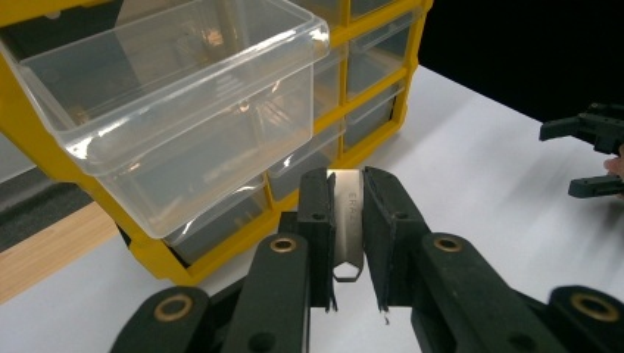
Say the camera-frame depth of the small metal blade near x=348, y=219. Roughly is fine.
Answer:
That's 10 centimetres.
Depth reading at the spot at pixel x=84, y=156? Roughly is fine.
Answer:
10 centimetres or so.
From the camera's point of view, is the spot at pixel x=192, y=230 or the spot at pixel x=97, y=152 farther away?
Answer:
The more distant is the spot at pixel x=192, y=230.
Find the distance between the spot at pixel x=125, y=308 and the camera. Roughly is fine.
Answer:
The camera is 35 centimetres from the spot at pixel x=125, y=308.
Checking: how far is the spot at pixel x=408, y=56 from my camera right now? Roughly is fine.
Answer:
It's roughly 41 centimetres from the lens.
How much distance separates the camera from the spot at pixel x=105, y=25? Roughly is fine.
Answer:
It's roughly 16 centimetres from the lens.
